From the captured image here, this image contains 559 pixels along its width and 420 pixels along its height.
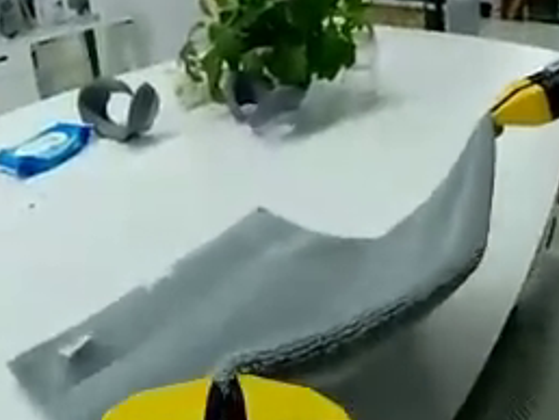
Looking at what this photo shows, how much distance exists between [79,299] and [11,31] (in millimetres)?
3335

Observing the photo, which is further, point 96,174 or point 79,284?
point 96,174

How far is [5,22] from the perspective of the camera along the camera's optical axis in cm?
279.5

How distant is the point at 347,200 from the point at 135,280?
0.933 ft

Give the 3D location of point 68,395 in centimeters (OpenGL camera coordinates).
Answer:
(-16.6, -15.3, -32.1)

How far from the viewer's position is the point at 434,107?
35.18 inches

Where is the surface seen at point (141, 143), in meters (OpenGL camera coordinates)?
(-0.245, 0.116, -0.788)

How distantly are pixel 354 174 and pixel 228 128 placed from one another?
0.284 meters

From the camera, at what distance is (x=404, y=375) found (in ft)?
1.127

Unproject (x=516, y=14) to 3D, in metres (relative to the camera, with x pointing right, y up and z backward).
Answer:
(3.703, 2.874, -5.868)

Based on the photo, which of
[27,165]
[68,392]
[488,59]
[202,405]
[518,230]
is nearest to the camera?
[202,405]

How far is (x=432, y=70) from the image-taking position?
3.820 feet

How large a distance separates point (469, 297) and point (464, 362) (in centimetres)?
8.4

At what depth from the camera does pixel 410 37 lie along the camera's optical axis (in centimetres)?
161.1

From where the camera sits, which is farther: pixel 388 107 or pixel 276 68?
pixel 388 107

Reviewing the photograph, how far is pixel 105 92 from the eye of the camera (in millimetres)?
833

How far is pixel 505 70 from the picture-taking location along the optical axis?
116.2 cm

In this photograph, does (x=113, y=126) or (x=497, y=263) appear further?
(x=113, y=126)

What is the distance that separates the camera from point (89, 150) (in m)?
0.776

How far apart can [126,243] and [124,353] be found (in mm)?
183

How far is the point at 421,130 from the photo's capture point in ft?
2.554

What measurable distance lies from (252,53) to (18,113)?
0.658 m

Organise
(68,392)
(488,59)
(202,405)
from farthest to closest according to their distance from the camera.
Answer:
(488,59)
(68,392)
(202,405)
